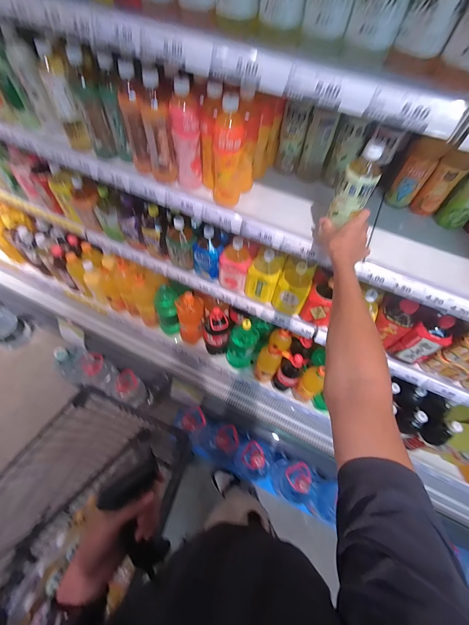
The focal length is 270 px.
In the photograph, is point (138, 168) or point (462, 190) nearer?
point (462, 190)

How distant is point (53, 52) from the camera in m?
0.59

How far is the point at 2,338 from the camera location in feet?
4.81

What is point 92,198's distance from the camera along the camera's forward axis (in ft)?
2.96

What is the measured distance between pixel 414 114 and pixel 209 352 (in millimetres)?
1022

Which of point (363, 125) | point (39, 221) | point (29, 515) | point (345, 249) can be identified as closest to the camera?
point (345, 249)

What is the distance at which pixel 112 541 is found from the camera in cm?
35.3

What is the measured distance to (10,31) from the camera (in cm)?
60.4

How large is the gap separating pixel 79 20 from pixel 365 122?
570 mm

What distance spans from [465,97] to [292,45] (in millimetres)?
257

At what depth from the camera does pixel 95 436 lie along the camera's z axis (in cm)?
97.5

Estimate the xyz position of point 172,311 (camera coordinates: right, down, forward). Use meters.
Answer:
(-0.253, -0.004, 1.113)

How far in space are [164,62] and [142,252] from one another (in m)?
0.60

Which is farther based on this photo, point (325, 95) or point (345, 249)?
point (345, 249)

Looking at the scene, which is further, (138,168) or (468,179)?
(138,168)

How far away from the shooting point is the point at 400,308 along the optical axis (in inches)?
28.02

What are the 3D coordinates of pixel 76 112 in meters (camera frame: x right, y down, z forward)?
(-0.383, -0.483, 0.657)

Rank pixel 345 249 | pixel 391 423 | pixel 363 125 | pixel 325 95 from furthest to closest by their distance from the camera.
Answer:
pixel 363 125
pixel 345 249
pixel 325 95
pixel 391 423

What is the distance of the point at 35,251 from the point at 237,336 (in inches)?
38.76

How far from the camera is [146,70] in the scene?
51.9 centimetres

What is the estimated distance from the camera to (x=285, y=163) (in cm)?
71.5

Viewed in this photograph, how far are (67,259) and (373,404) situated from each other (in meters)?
1.25

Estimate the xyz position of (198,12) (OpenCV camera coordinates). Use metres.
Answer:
(-0.054, -0.456, 0.412)
